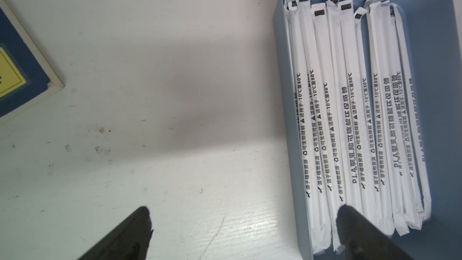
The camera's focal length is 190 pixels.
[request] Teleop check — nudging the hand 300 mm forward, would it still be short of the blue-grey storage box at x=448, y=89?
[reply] no
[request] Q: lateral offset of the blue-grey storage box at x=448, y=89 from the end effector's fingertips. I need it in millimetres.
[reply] Should be 214 mm right.
